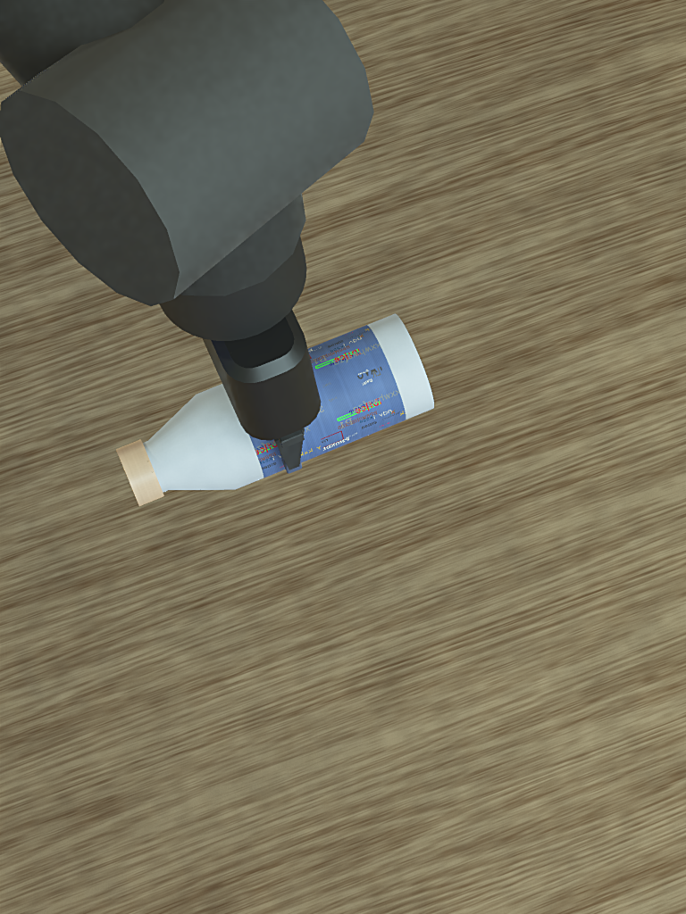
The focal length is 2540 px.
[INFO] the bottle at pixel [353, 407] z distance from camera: 4.0 ft
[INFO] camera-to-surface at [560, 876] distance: 6.6 ft
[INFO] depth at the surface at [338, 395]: 4.0 ft
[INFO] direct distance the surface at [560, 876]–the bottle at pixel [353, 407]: 2.9 ft
